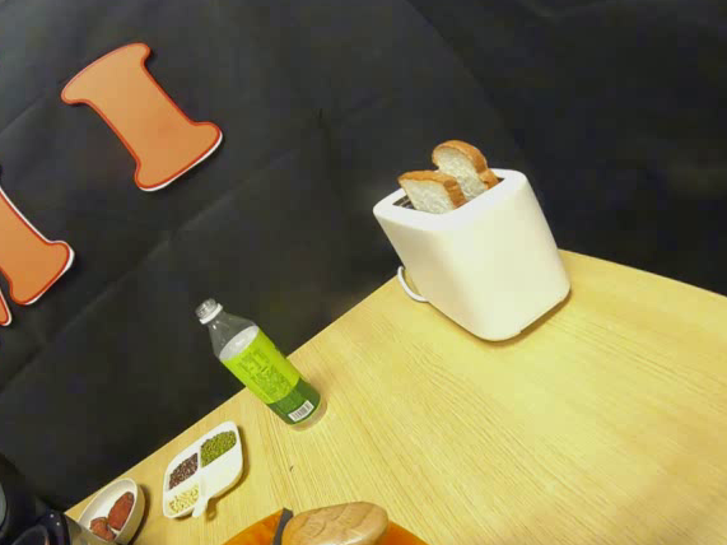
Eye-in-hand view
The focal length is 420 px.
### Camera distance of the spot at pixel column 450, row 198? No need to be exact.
Roughly 15 in

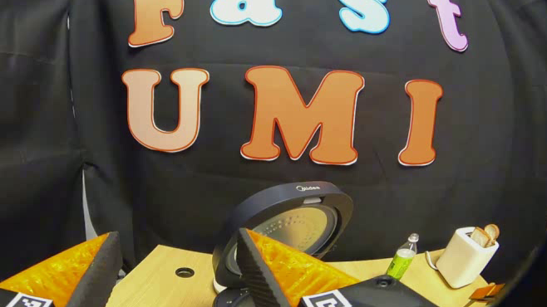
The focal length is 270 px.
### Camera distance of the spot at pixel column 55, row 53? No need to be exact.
Roughly 28 in

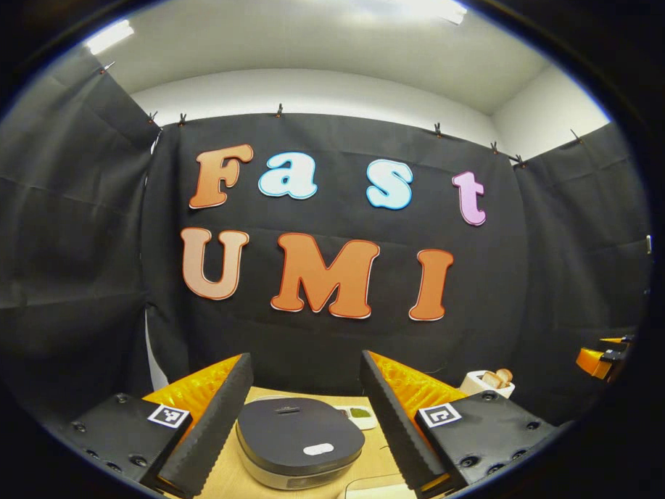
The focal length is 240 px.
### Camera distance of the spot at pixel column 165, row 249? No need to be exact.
Roughly 35 in

